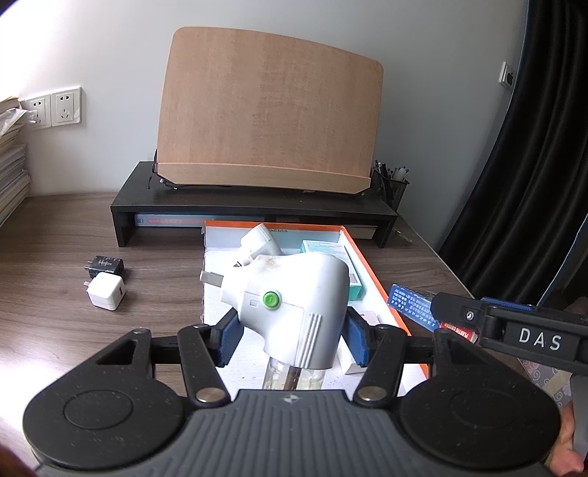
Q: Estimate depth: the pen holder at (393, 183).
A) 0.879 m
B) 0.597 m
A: B
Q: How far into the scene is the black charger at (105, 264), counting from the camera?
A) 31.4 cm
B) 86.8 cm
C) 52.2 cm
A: A
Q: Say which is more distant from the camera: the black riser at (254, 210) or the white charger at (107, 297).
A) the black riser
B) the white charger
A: A
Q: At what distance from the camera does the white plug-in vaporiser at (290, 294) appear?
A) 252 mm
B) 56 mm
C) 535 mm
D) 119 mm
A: D
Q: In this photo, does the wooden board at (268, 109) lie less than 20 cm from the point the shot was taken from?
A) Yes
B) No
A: B
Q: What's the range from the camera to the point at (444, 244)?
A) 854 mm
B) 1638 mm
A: A
